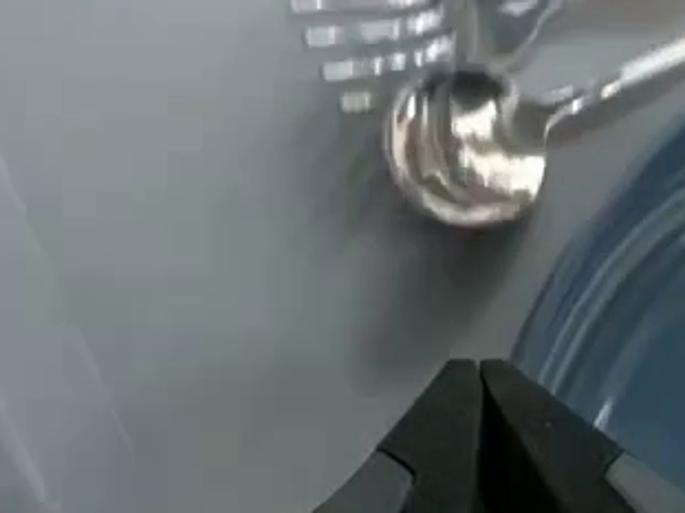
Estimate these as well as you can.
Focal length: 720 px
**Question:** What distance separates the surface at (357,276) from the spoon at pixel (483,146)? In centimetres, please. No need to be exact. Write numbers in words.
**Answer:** Four centimetres

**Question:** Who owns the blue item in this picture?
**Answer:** I can't tell who owns it from a photo.

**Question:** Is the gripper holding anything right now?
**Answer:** Nothing that I can see.

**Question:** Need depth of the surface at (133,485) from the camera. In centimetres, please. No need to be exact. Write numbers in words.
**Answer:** Twelve centimetres

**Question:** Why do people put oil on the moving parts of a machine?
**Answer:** Oil reduces friction, so the parts move smoothly and wear out more slowly.

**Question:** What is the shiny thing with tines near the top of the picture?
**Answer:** It's a metal fork.

